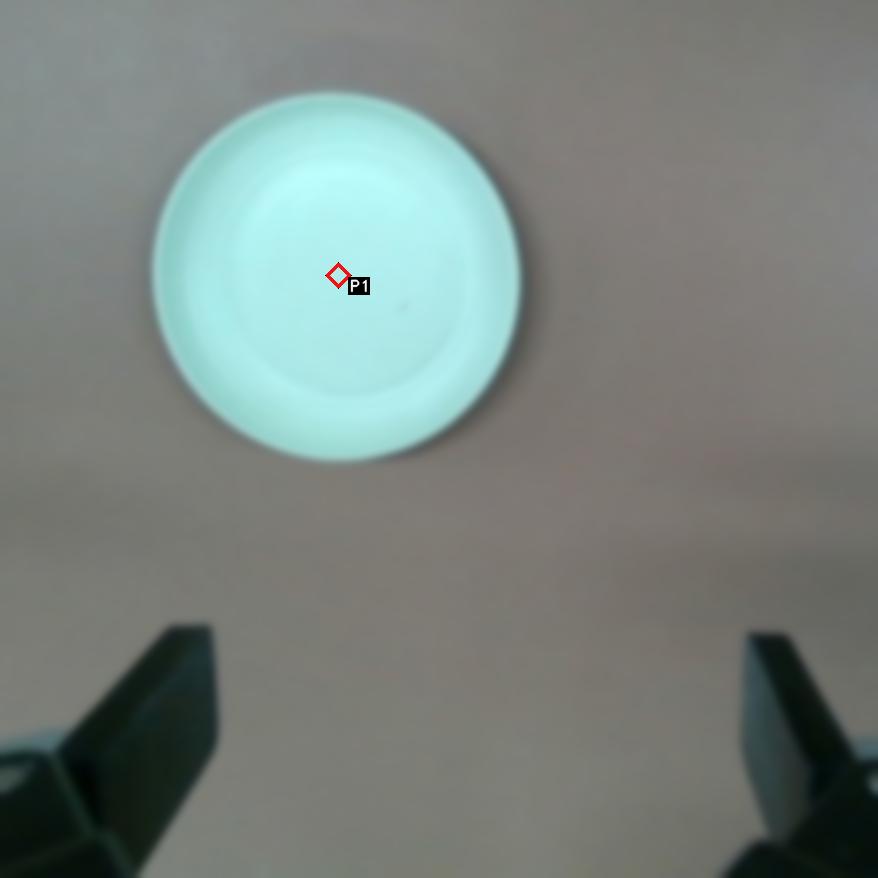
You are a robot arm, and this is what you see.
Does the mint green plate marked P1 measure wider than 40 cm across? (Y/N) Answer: N
